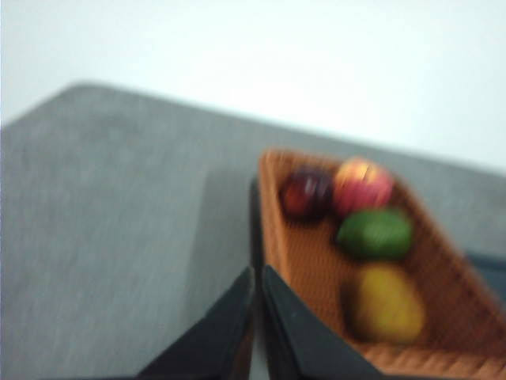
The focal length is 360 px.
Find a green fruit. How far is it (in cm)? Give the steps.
Position in the image: (373, 233)
Opposite edges: (337, 233), (412, 233)
Size in pixels = 412 − 337 = 75 px
Real size ≈ 7.7 cm
Depth = focal length × real size ÷ size in pixels = 360 × 7.7 ÷ 75 = 37.0 cm
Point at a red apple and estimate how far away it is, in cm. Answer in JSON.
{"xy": [364, 186], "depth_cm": 40.4}
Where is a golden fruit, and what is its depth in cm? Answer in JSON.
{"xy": [387, 304], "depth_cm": 27.7}
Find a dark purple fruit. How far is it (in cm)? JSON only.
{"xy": [307, 194], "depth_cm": 39.4}
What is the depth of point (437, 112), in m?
0.75
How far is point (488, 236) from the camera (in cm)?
54.1
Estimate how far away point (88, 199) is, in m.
0.39
